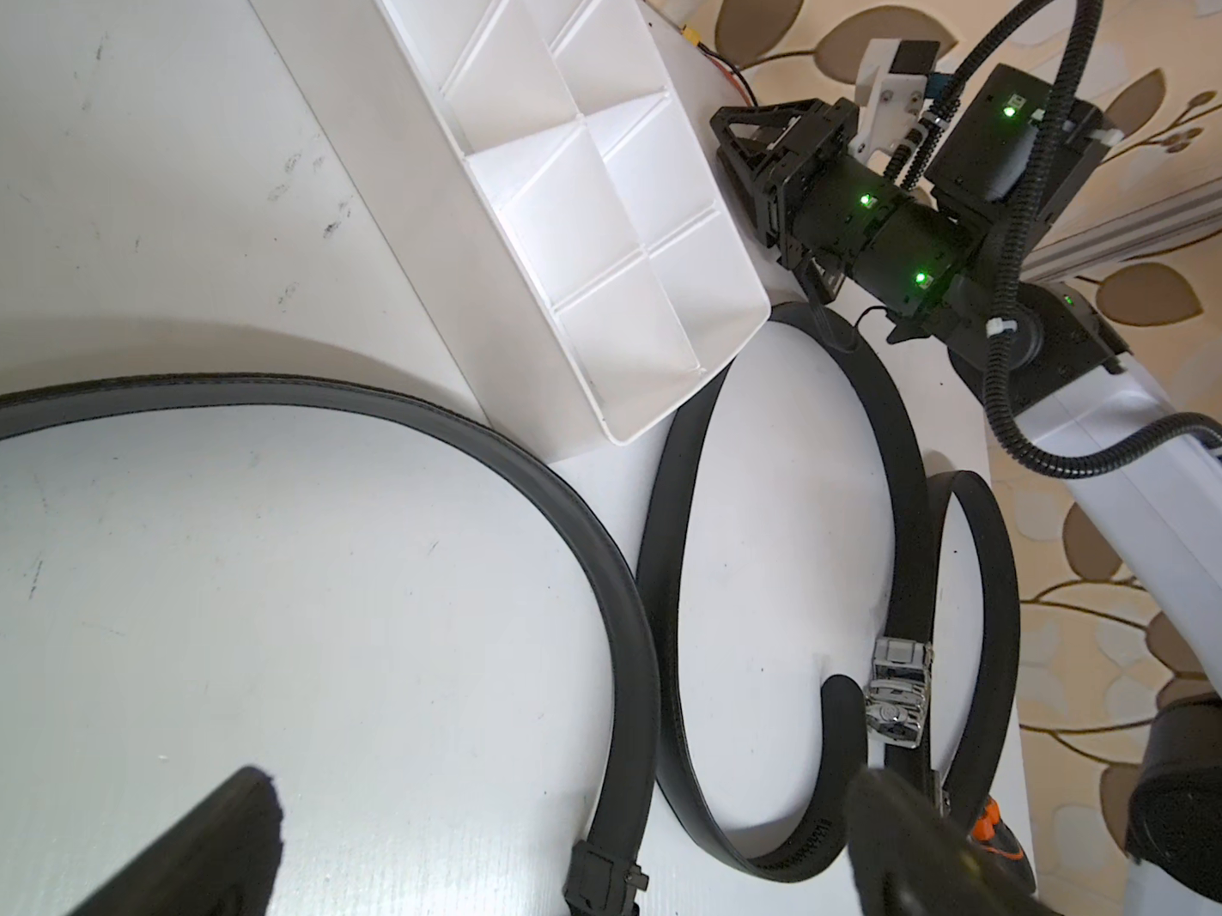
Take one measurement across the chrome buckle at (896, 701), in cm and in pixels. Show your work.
Physical span: about 8.0 cm
Opposite edges: (893, 745), (902, 639)
Span in the image = sqrt((902 - 893)^2 + (745 - 639)^2) = 106 px
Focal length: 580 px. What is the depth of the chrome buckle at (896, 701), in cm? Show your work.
Distance = focal length * physical span / span in the image = 580 * 8.0 / 106 = 43.8 cm
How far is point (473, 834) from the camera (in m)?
0.262
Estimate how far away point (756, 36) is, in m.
0.495
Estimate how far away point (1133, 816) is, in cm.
29.9
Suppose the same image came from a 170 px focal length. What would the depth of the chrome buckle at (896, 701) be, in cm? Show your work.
Distance = focal length * physical span / span in the image = 170 * 8.0 / 106 = 12.8 cm
